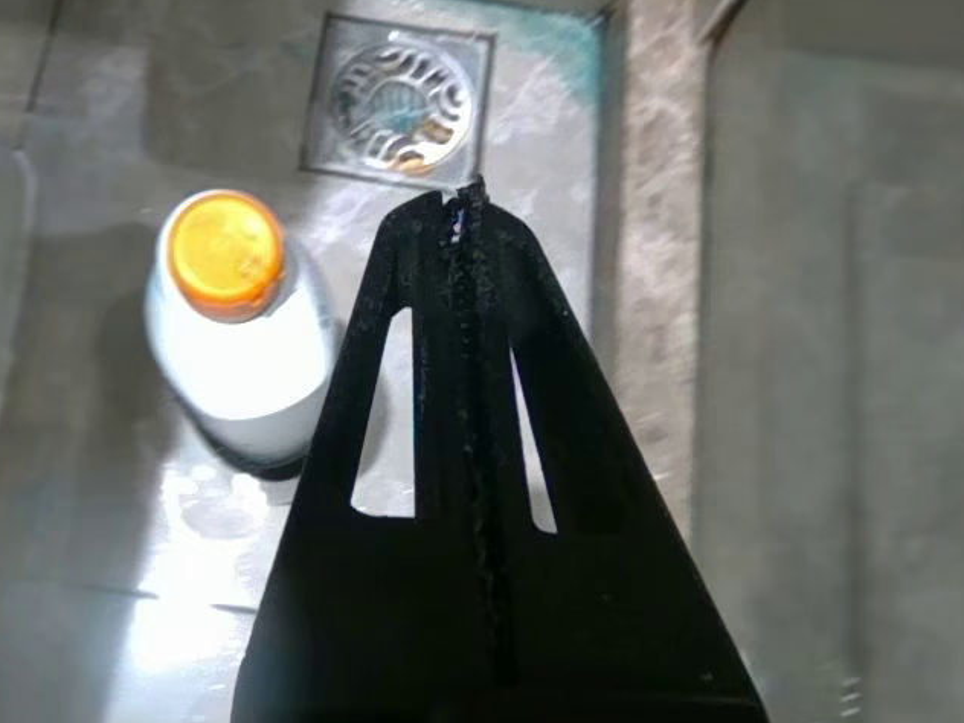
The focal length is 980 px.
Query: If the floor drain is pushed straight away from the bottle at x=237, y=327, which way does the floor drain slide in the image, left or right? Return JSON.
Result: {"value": "right"}
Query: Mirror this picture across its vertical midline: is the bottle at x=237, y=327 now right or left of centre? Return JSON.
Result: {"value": "right"}
